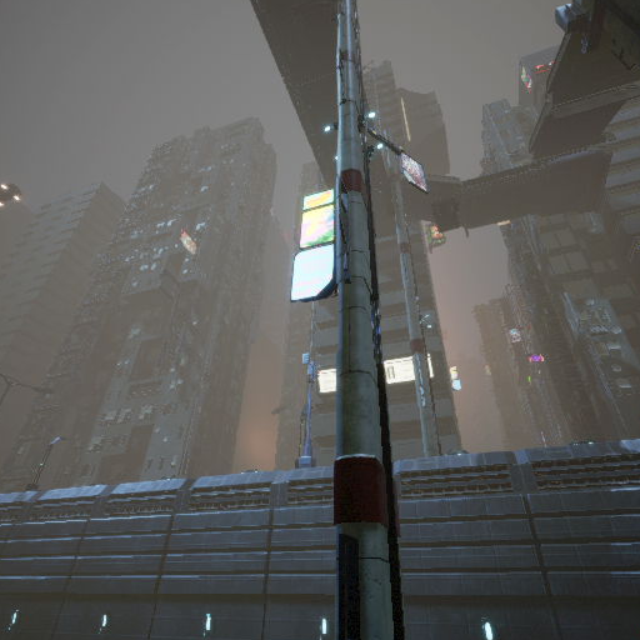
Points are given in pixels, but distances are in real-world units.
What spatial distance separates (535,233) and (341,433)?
1477 inches

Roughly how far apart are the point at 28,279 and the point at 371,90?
69.8 m

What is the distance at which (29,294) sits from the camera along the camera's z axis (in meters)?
71.3

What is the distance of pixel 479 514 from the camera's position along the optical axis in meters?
17.3

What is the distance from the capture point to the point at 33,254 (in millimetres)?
79772

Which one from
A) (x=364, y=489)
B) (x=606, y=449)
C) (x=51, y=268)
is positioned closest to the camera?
(x=364, y=489)

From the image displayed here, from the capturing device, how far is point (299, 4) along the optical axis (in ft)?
86.9

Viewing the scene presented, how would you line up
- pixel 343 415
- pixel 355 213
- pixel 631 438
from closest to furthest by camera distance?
pixel 343 415 → pixel 355 213 → pixel 631 438

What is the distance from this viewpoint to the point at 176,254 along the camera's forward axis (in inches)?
2257

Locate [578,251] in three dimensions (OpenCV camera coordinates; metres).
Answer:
(23.12, -6.14, 35.02)

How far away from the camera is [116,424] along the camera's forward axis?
47293 mm

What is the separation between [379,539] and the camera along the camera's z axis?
6823 millimetres

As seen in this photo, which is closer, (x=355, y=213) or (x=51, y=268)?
(x=355, y=213)

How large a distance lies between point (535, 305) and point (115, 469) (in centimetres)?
4785

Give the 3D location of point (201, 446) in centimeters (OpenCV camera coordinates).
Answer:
(-1384, 1485, 4775)

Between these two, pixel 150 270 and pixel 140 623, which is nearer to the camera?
pixel 140 623

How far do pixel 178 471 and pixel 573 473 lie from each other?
3542 cm

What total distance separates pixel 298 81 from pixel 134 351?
3911cm

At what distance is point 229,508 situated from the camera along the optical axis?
22.1m

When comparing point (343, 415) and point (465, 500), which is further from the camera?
point (465, 500)

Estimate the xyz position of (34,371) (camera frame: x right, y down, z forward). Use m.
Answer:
(-46.81, 8.41, 67.24)

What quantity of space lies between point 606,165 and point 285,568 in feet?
124

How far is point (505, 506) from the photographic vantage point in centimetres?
1707
